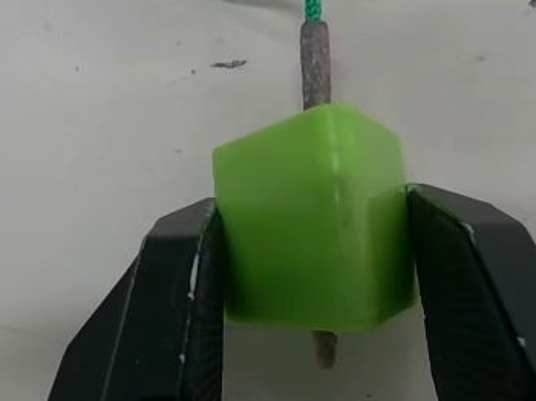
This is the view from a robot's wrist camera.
Edge to edge, the light green block seen at (316, 216) spans 1.1 in.
In camera coordinates, the light green block seen at (316, 216) has a depth of 3.2 in.
